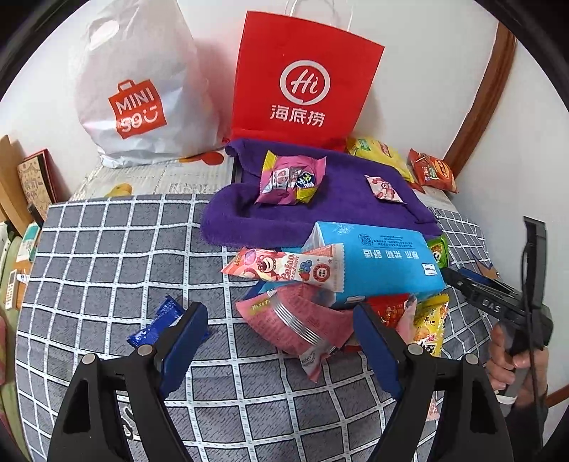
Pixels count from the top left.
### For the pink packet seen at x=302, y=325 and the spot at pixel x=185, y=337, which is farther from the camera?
That's the pink packet seen at x=302, y=325.

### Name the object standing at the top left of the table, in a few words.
White plastic shopping bag

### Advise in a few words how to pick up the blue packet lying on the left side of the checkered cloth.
Pinch it gently by an edge

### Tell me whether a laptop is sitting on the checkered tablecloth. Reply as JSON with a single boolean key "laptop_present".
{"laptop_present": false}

